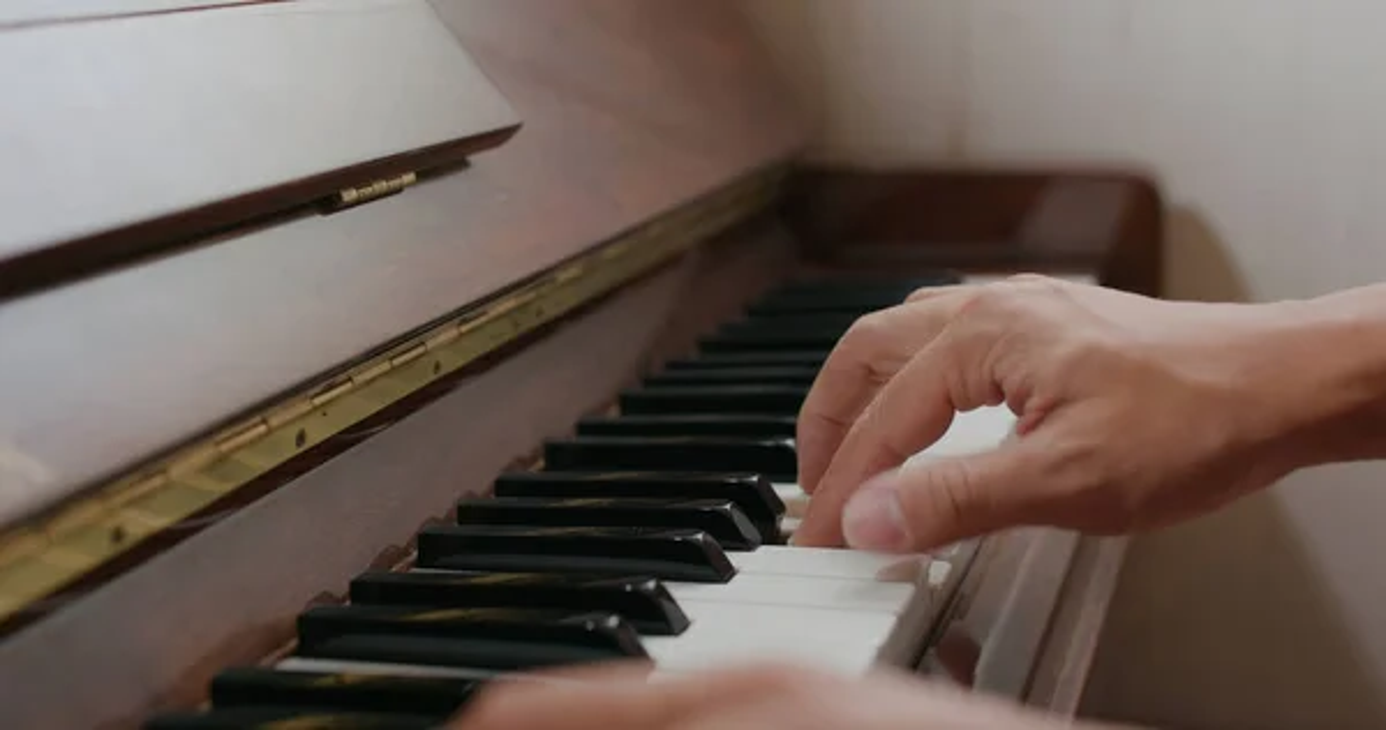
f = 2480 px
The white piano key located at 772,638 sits 58 centimeters from the camera.
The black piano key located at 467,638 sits 58 centimeters from the camera.
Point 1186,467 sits 60 centimeters from the camera.
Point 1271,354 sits 62 centimeters from the camera.
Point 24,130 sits 56 centimeters from the camera.
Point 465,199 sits 71 centimeters from the camera.
